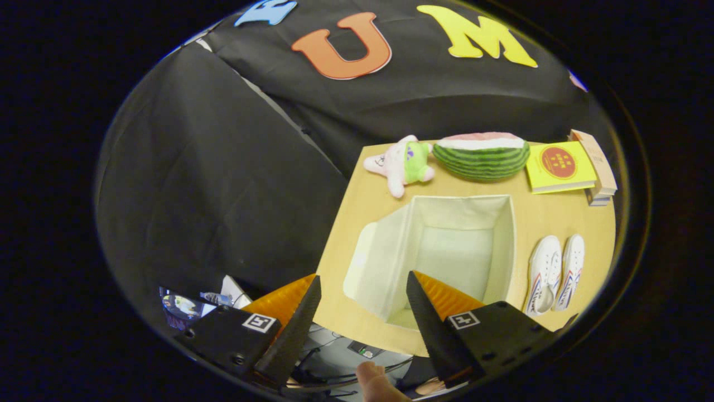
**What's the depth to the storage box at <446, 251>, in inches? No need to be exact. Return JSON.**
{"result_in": 15}

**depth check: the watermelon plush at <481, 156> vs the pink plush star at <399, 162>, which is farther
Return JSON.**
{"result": "pink plush star"}

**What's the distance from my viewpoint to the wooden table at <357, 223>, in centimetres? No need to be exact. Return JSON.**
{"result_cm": 57}

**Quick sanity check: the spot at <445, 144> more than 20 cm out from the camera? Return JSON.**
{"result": true}

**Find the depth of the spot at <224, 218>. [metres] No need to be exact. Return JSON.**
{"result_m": 0.55}

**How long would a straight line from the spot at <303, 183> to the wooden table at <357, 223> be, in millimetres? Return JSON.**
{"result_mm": 446}

